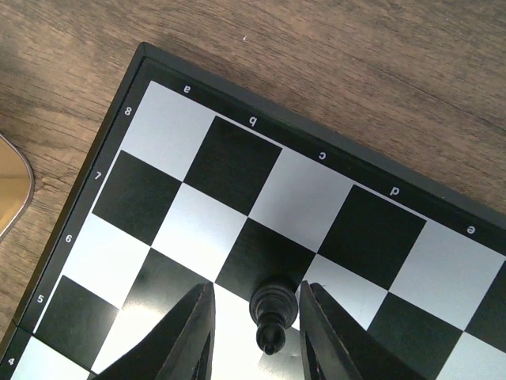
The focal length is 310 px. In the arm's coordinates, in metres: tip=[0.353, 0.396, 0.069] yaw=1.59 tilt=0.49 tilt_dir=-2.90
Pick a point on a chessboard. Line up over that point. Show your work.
Chessboard: pixel (206, 184)
Where the gripper would land: (265, 276)
Offset right in the image ≈ -0.024 m
Offset up in the image ≈ 0.037 m
Image right, in the arm's axes = (cos(yaw), sin(yaw)) = (cos(1.59), sin(1.59)) = (-0.019, 1.000)
Image up, in the arm's axes = (-sin(yaw), cos(yaw)) = (-1.000, -0.019)
Move = offset right · image right + offset up · image up = -0.024 · (-0.019, 1.000) + 0.037 · (-1.000, -0.019) = (-0.037, -0.025) m
Target = tip + move = (0.353, 0.396) + (-0.037, -0.025) = (0.316, 0.371) m
Distance to move = √((-0.037)² + (-0.025)²) = 0.045 m
Lined up before the move (within 0.02 m)? 0.045 ≥ 0.02, so no
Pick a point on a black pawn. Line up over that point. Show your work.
Black pawn: pixel (273, 304)
Where the gripper would land: (265, 276)
Offset right in the image ≈ 0.004 m
Offset up in the image ≈ -0.008 m
Image right, in the arm's axes = (cos(yaw), sin(yaw)) = (cos(1.59), sin(1.59)) = (-0.019, 1.000)
Image up, in the arm's axes = (-sin(yaw), cos(yaw)) = (-1.000, -0.019)
Move = offset right · image right + offset up · image up = 0.004 · (-0.019, 1.000) + (-0.008) · (-1.000, -0.019) = (0.008, 0.004) m
Target = tip + move = (0.353, 0.396) + (0.008, 0.004) = (0.361, 0.400) m
Distance to move = √(0.008² + 0.004²) = 0.009 m
Lined up before the move (within 0.02 m)? 0.009 < 0.02, so yes
